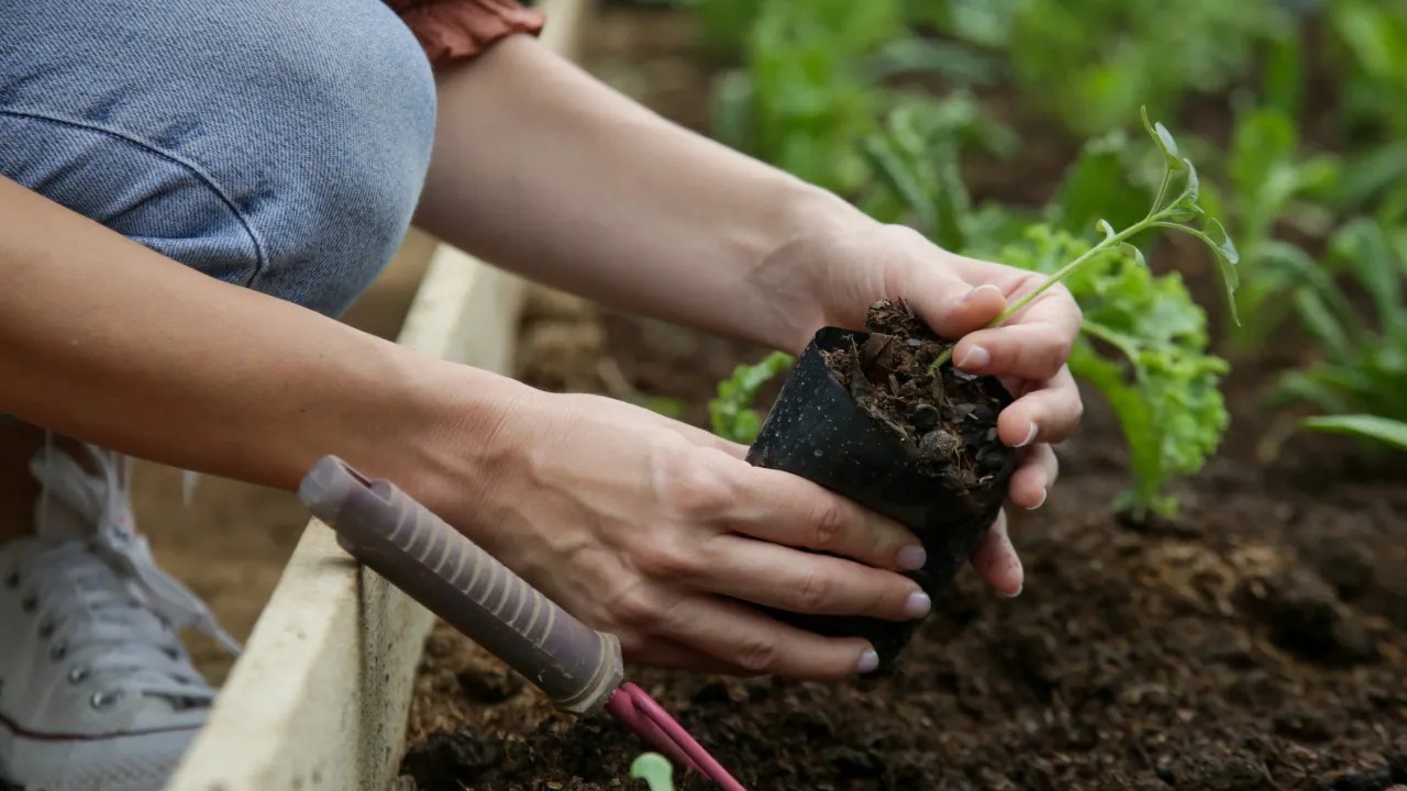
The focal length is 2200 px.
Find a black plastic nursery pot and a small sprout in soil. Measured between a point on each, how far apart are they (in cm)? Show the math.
Black plastic nursery pot: pixel (890, 460), depth ≈ 66.9 cm
Small sprout in soil: pixel (1154, 220), depth ≈ 67.1 cm
Offset across the image ≈ 10.9 cm
Depth offset = 67.1 − 66.9 = 0.2 cm
Distance = √(offset across the image² + depth offset²) = √(10.9² + 0.2²) = 10.9 cm
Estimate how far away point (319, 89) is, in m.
0.706
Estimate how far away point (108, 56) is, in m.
0.673
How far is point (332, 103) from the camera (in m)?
0.709
